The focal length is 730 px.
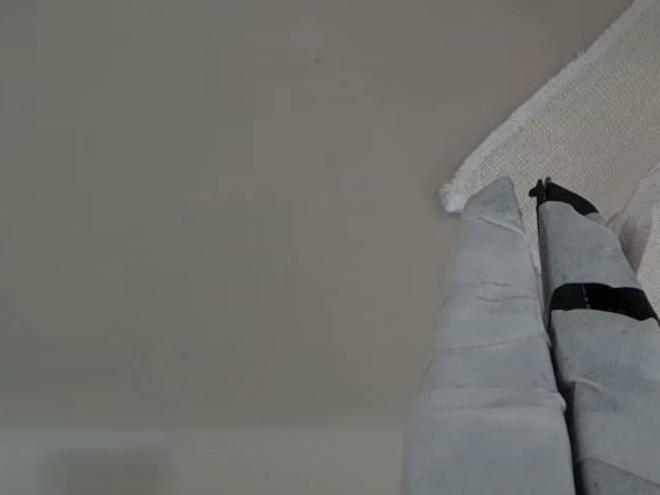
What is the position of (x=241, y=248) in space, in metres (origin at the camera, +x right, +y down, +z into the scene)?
(-0.022, 0.000, 0.200)

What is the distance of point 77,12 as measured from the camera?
0.238m

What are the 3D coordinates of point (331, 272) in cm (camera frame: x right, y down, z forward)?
(0.1, 0.7, 19.1)

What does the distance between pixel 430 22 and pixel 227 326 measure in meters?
0.101

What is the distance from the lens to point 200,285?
20.0cm

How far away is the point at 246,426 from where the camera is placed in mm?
185

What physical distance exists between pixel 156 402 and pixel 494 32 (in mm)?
134

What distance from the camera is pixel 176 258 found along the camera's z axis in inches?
8.04

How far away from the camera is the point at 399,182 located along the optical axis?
19.4cm

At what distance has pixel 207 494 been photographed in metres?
0.183

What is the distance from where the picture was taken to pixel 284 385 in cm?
18.6

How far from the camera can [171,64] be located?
224mm

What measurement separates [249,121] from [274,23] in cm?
3.2

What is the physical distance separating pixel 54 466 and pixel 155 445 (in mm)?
26

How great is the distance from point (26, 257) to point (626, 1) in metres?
0.181

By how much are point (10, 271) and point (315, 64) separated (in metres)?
0.100

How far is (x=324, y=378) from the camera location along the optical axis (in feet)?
0.602

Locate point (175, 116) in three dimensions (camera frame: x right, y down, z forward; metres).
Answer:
(-0.042, -0.037, 0.218)
